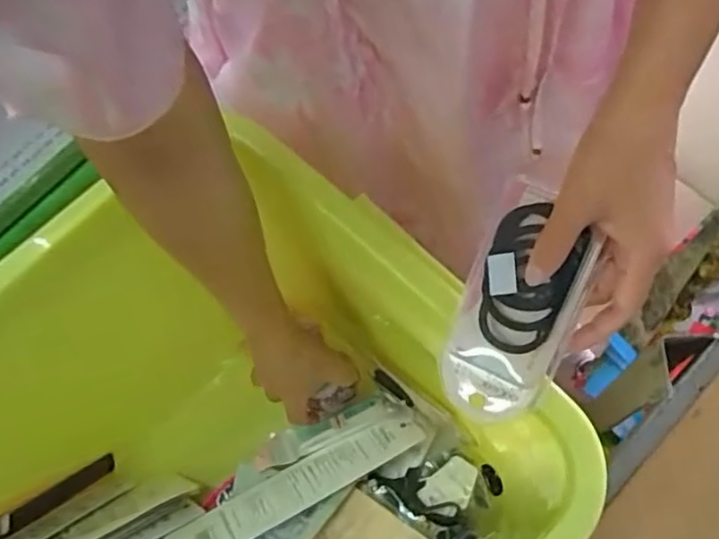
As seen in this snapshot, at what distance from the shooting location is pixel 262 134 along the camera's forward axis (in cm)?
46.5

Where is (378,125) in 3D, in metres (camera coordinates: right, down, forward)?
(0.018, -0.099, 0.490)

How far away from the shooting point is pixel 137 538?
0.607 metres

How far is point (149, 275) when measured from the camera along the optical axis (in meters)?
0.715

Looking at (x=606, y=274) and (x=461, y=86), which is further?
(x=461, y=86)

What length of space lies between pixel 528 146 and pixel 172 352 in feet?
1.367

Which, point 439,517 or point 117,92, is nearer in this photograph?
point 117,92

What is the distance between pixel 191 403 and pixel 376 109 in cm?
38.2

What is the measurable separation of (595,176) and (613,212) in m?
0.021

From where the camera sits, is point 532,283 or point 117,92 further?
point 532,283

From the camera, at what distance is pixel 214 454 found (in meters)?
0.688

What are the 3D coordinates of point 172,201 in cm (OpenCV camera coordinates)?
(-10.5, -3.5, 40.4)

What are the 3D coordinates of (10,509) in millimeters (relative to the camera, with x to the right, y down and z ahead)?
(-316, 225, 610)

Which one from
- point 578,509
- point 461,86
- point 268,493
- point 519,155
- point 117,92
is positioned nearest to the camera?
point 117,92

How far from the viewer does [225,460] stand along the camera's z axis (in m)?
0.693

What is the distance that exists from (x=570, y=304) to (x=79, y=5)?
0.263 meters

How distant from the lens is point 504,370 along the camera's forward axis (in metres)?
0.376

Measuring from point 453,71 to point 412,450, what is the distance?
1.205 ft

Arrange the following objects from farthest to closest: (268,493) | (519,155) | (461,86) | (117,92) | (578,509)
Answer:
(268,493) > (519,155) > (461,86) > (578,509) > (117,92)

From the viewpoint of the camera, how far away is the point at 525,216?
378mm

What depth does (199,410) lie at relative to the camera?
0.696 meters

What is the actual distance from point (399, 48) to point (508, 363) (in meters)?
0.208

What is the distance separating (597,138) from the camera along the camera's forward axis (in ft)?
1.076
